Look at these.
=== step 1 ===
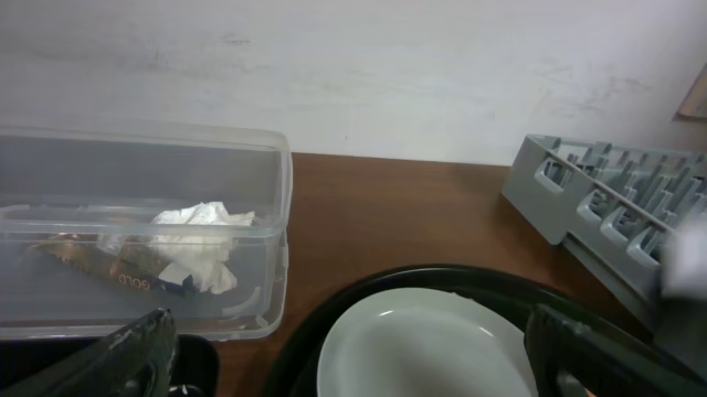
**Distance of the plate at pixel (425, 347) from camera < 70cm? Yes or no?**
Yes

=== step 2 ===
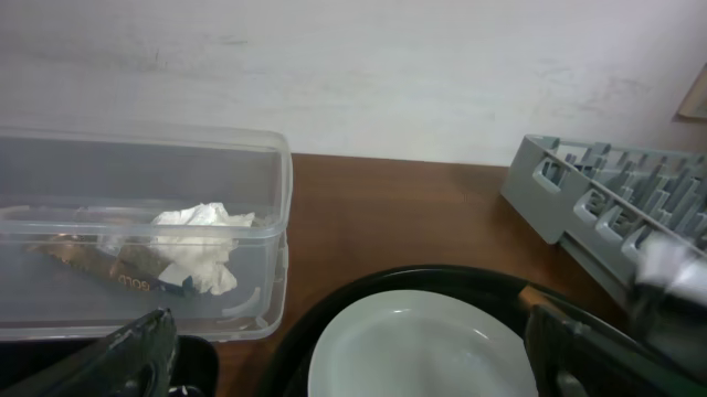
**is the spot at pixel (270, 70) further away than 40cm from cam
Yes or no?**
Yes

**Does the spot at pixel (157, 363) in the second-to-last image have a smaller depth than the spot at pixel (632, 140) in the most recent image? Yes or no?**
Yes

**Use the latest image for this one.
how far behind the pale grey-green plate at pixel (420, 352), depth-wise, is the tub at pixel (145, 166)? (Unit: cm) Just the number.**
9.3

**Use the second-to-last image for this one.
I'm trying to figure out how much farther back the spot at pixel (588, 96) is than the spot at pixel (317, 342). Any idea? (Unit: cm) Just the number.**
39.6

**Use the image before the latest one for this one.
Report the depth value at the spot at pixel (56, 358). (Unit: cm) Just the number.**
23.5

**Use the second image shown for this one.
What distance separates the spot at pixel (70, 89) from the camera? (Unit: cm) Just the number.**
51.9

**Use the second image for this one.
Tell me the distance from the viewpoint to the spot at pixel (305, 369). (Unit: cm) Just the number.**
26.4

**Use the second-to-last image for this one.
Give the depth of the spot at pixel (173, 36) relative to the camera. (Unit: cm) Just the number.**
50.8

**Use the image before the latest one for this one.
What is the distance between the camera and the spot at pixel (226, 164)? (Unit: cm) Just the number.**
40.0

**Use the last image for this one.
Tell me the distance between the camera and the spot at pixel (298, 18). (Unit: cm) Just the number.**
52.8

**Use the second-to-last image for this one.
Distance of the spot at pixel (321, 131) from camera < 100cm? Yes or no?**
Yes

